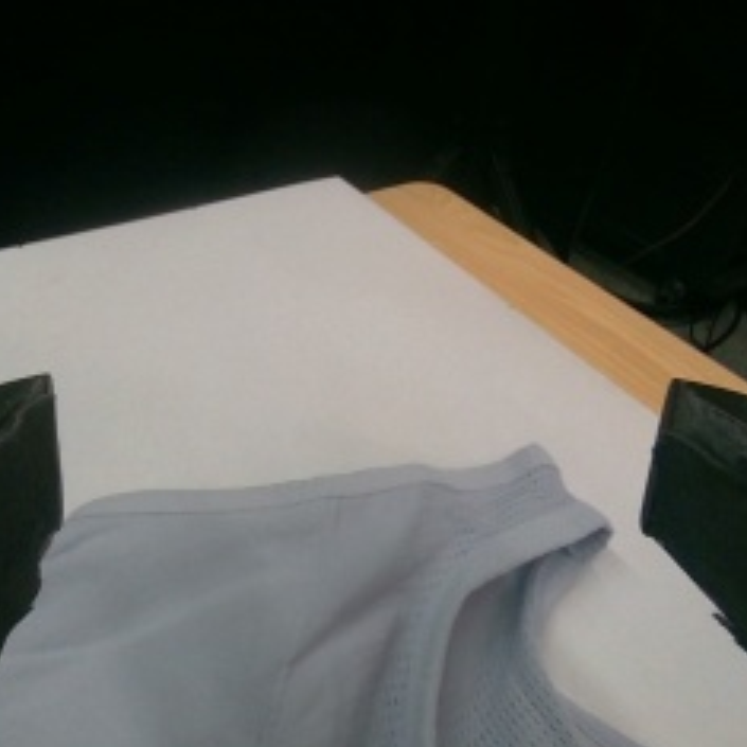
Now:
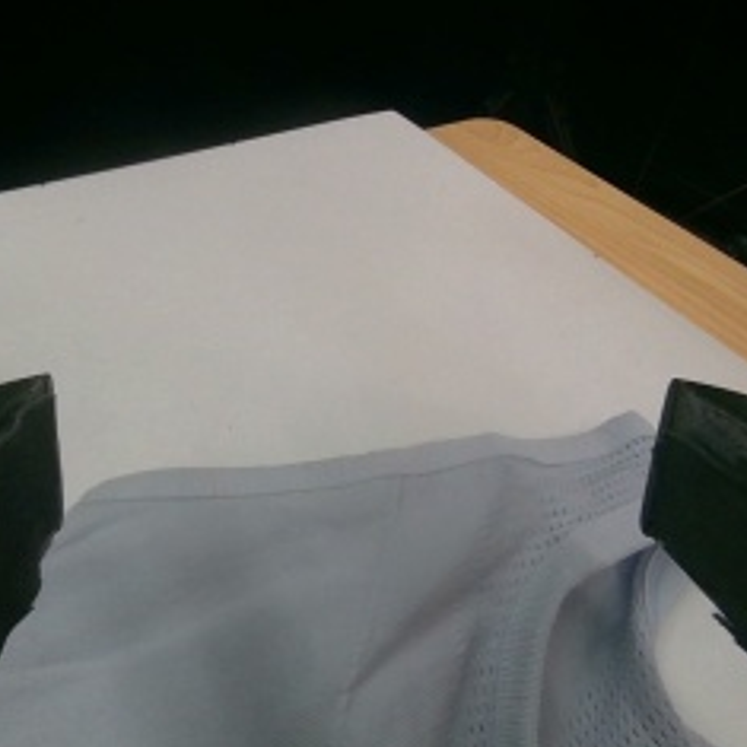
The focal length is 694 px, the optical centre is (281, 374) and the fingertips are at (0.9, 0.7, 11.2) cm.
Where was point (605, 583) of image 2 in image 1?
[503, 586]
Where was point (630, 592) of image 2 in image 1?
[523, 593]
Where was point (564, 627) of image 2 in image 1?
[467, 620]
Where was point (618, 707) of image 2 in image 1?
[508, 683]
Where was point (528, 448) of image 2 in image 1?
[445, 476]
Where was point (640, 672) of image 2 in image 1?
[527, 655]
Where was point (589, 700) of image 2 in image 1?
[486, 678]
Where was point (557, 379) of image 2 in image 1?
[472, 416]
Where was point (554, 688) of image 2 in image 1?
[456, 669]
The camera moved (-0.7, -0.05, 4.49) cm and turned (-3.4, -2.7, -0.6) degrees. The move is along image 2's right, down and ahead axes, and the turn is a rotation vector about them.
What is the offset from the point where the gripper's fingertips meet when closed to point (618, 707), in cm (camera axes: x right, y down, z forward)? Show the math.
Match in image 1: (508, 683)
Lens distortion: small
Corrected for the turn = (508, 683) rotated by (3.4, 2.7, 0.6) degrees = (536, 642)
Shift in x = 536 − 618 = -82 px
Pixels from centre = 536 − 281 = 255 px
Depth = (focal length × move right − pixels from centre × move ahead) / shift = (694 × (-0.7) − 255 × 4.49) / (-82) = (-485.8 − 1144.95) / (-82) = -1630.75 / (-82) = 19.9 cm
Right of the camera ≈ 9.8 cm
Down from the camera ≈ 9.7 cm
Offset = (right, down, depth) − fingertips = (9.8, 9.7, 19.9) − (0.9, 0.7, 11.2) = (8.9, 9.0, 8.7) cm
Between the fingers? no
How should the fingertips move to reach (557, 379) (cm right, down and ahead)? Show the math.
Match in image 1: (472, 416)
Lens distortion: small
Corrected for the turn = (472, 416) rotated by (3.4, 2.7, 0.6) degrees = (507, 377)
Shift in x = 507 − 557 = -50 px
Pixels from centre = 507 − 281 = 226 px
Depth = (focal length × move right − pixels from centre × move ahead) / shift = (694 × (-0.7) − 226 × 4.49) / (-50) = (-485.8 − 1014.74) / (-50) = -1500.54 / (-50) = 30.0 cm
Right of the camera = (x − centre x) × depth / focal length = (557 − 281) × 30.0 / 694 = 11.9 cm
Down from the camera = (y − centre y) × depth / focal length = (379 − 374) × 30.0 / 694 = 0.2 cm
Offset = (right, down, depth) − fingertips = (11.9, 0.2, 30.0) − (0.9, 0.7, 11.2) = (11.0, -0.5, 18.8) cm
Between the fingers? no
